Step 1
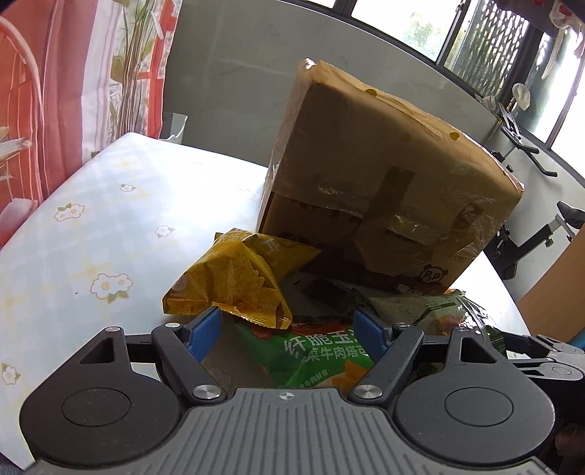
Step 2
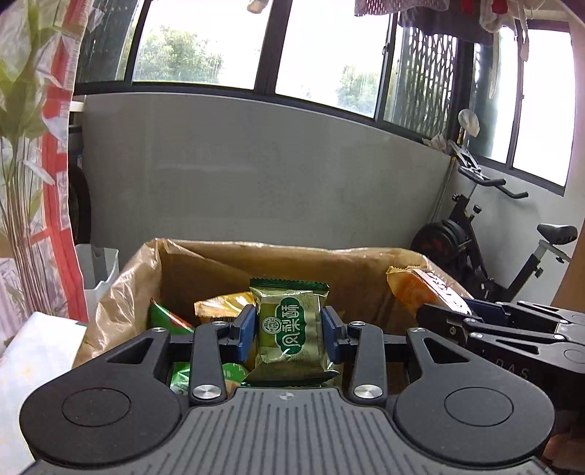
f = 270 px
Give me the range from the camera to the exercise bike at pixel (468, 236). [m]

Approx. 1.306 meters

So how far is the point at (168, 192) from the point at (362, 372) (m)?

Approx. 1.324 meters

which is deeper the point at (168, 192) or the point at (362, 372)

The point at (168, 192)

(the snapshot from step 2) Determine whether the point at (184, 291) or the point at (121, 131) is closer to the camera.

The point at (184, 291)

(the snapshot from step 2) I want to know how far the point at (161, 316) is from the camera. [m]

Approx. 0.200 meters

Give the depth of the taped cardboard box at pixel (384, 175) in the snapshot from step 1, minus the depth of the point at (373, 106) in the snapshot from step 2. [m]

-1.243 meters

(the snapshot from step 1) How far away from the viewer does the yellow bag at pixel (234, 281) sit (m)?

Approx. 0.218 meters

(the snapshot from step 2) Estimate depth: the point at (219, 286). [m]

Approx. 0.261 meters

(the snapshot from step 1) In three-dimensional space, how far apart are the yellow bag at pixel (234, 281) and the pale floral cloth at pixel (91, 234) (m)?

Approx. 0.203 meters

